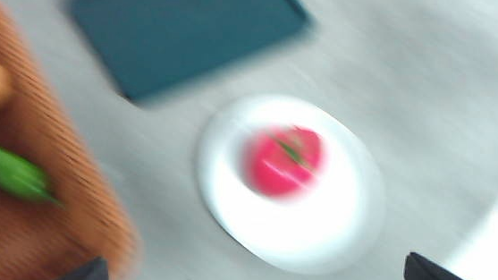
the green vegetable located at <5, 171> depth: 313 millimeters
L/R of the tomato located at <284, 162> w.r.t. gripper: right
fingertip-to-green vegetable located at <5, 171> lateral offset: left 194 millimeters
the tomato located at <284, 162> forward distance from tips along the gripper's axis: 255 millimeters
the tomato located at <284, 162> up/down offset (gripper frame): down 57 millimeters
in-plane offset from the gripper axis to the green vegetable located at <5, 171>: left 194 millimeters and down 41 millimeters
